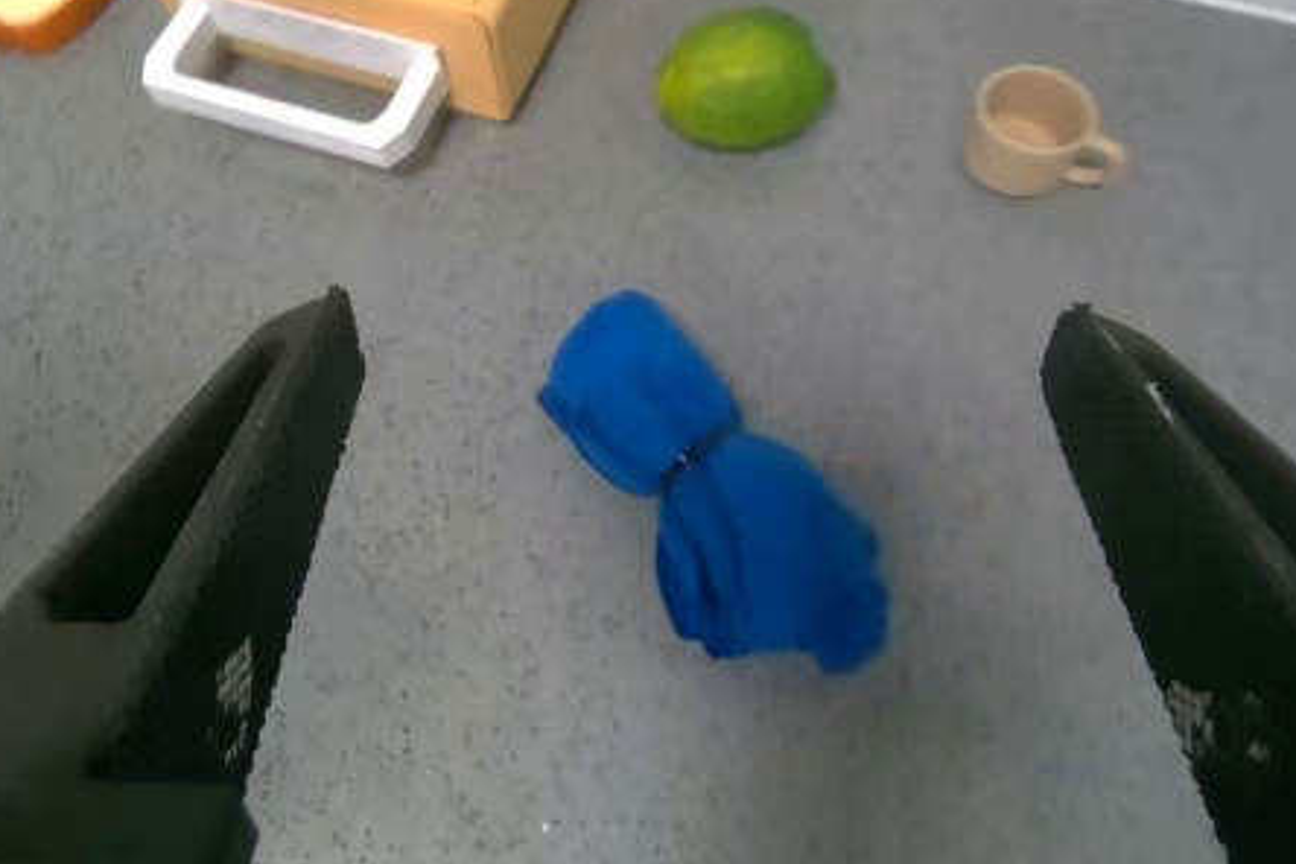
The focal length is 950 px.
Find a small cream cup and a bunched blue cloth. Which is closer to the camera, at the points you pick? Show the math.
Small cream cup: at (1043, 126), depth ≈ 46.3 cm
Bunched blue cloth: at (719, 518), depth ≈ 36.2 cm
Depths: 36.2 < 46.3
Answer: bunched blue cloth
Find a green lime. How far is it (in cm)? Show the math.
Pixel: (745, 80)
Edge pixels: (668, 125), (812, 41)
Size in the image = √((812 − 668)² + (125 − 41)²) = 167 px
Actual size ≈ 7.8 cm
Distance = focal length × actual size / size in the image = 950 × 7.8 / 167 = 44.4 cm
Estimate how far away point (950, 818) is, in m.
0.354
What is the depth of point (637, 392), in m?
0.381
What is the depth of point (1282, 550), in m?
0.083
